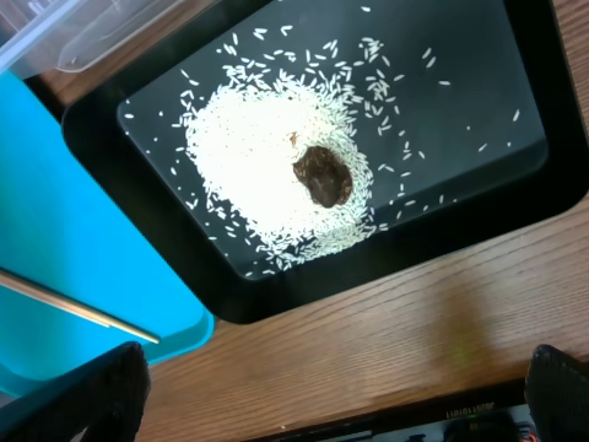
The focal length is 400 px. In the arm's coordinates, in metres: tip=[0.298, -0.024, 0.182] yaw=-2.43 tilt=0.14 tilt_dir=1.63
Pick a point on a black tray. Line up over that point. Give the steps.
Black tray: at (514, 184)
Where the gripper would land: (361, 125)
Error right in the image ≈ 0.101 m
Error up in the image ≈ -0.036 m
Image right, in the arm's axes = (cos(yaw), sin(yaw)) = (cos(-2.43), sin(-2.43)) = (-0.757, -0.653)
Image up, in the arm's axes = (-sin(yaw), cos(yaw)) = (0.653, -0.757)
Move = error right × image right + error up × image up = 0.101 × (-0.757, -0.653) + (-0.036) × (0.653, -0.757) = (-0.100, -0.039) m
Goal = tip + move = (0.298, -0.024) + (-0.100, -0.039) = (0.198, -0.063) m
Distance to move = √((-0.100)² + (-0.039)²) = 0.107 m
Lined up already (within 0.02 m)? 0.107 ≥ 0.02, so no
